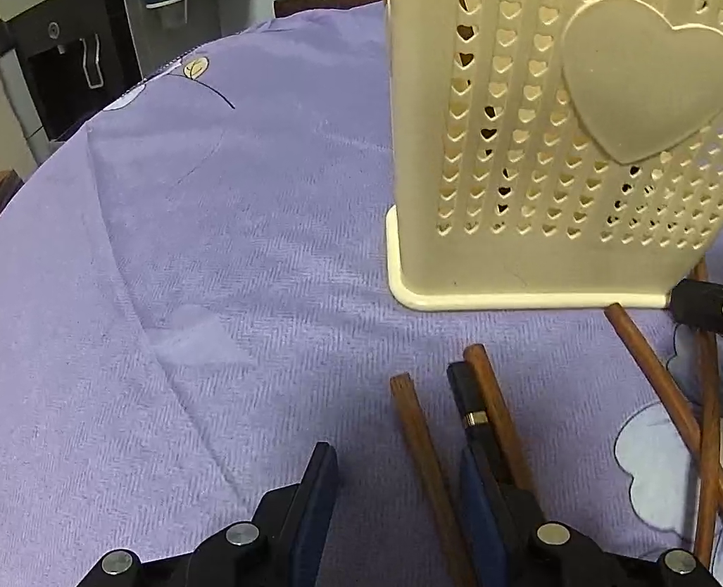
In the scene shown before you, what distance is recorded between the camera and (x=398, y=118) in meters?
0.11

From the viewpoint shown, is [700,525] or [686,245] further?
[686,245]

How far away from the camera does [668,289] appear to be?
15.2cm

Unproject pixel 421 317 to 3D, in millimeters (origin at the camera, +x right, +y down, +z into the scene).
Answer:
(22, 9, 159)

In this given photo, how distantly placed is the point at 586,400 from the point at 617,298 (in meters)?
0.05

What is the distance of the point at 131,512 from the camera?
115 mm

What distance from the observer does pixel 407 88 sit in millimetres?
98

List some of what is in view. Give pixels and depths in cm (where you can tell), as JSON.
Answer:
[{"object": "purple floral cloth", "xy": [189, 292], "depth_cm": 17.4}, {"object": "cream holder", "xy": [577, 116], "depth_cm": 9.7}, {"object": "water dispenser", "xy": [63, 31]}]

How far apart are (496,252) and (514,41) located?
7.5 centimetres

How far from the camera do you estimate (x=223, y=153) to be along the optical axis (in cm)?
24.4

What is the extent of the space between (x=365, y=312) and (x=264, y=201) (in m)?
0.09

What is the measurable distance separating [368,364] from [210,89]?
0.927 ft

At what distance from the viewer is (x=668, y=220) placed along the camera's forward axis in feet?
0.40

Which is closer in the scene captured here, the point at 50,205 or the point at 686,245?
the point at 686,245

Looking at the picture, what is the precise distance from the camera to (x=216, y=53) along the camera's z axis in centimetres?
36.0

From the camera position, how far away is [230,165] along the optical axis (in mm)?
233

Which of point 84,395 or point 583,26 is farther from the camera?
point 84,395

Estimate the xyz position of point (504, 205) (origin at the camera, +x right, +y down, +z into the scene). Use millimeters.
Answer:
(44, -29, 129)
